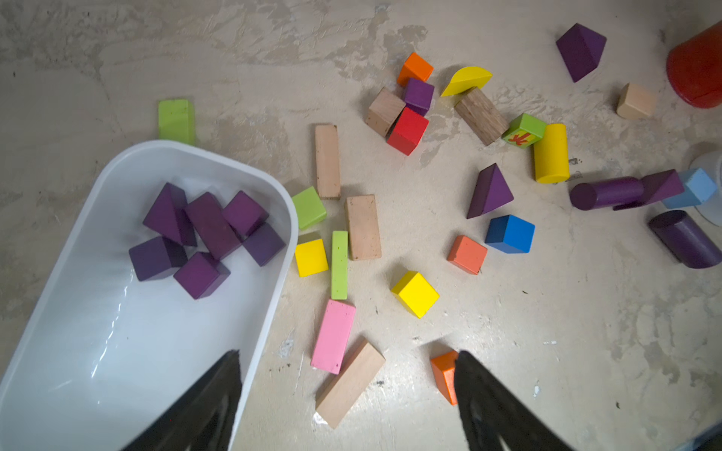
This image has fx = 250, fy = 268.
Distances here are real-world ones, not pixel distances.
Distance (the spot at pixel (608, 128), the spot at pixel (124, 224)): 0.539 m
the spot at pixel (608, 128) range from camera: 0.311 m
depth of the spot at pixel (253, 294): 0.251 m
